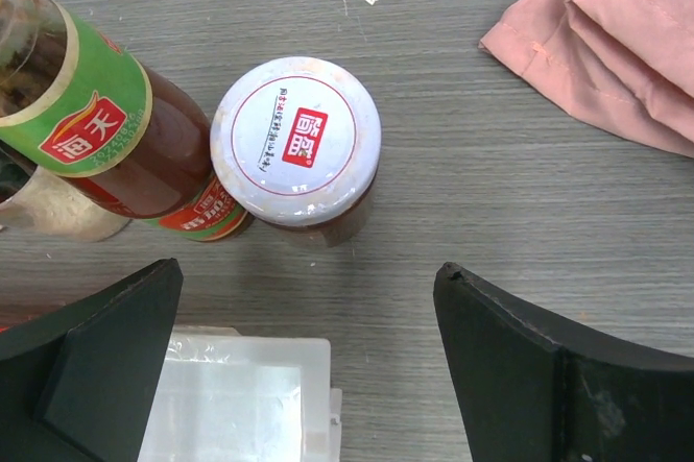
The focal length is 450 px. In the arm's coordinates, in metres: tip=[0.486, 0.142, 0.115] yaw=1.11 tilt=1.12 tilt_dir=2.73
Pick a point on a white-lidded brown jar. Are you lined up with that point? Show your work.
White-lidded brown jar: at (296, 125)
Spot straight below the gripper: (324, 294)
Gap right in the picture: about -0.002 m
Gap up in the picture: about 0.051 m
Picture right, in the arm's axes = (cos(yaw), sin(yaw)) = (cos(1.11), sin(1.11)) = (0.445, 0.896)
Picture up, in the arm's axes = (-sin(yaw), cos(yaw)) = (-0.896, 0.445)
Move = gap right * picture right + gap up * picture up = -0.002 * (0.445, 0.896) + 0.051 * (-0.896, 0.445) = (-0.047, 0.021) m
Goal = tip + move = (0.486, 0.142) + (-0.047, 0.021) = (0.439, 0.163) m
Distance to move = sqrt((-0.047)^2 + 0.021^2) = 0.051 m
Lined up (within 0.02 m)? 0.051 >= 0.02, so no
